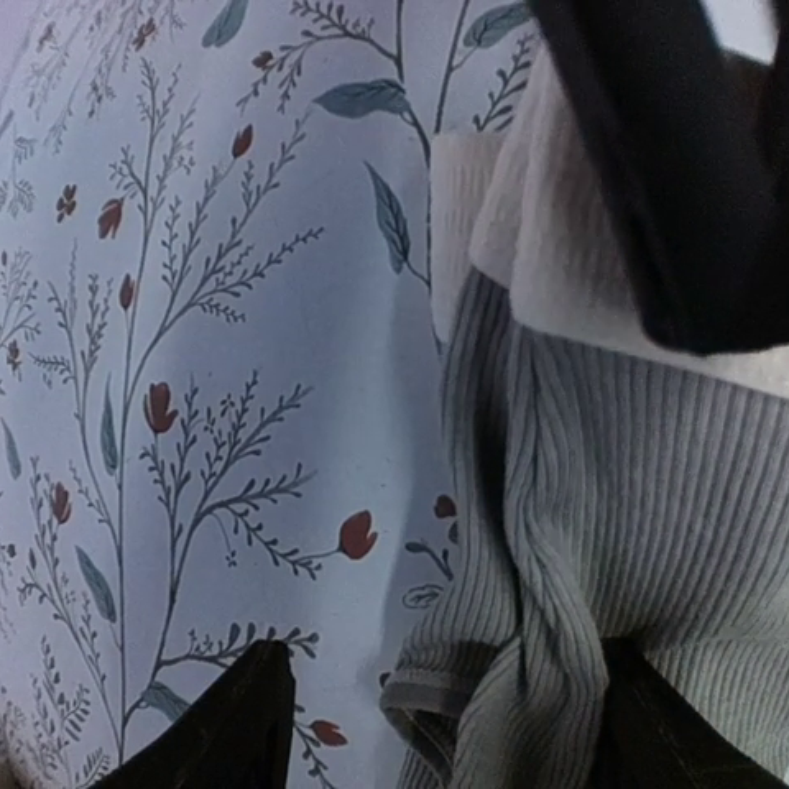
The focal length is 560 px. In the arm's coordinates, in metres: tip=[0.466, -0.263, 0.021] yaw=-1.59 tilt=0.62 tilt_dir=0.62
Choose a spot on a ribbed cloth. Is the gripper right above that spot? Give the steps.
Ribbed cloth: pixel (653, 502)
Going straight down, the gripper lands at: (441, 670)
Offset right in the image: about 0.035 m
Offset up in the image: about 0.035 m
Image right, in the arm's axes = (cos(yaw), sin(yaw)) = (cos(-1.59), sin(-1.59)) = (-0.019, -1.000)
Image up, in the arm's axes = (-sin(yaw), cos(yaw)) = (1.000, -0.019)
Move = offset right * image right + offset up * image up = 0.035 * (-0.019, -1.000) + 0.035 * (1.000, -0.019) = (0.034, -0.036) m
Goal = tip + move = (0.466, -0.263) + (0.034, -0.036) = (0.500, -0.299) m
Distance to move = sqrt(0.034^2 + (-0.036)^2) = 0.050 m
Lined up (within 0.02 m)? 0.050 >= 0.02, so no
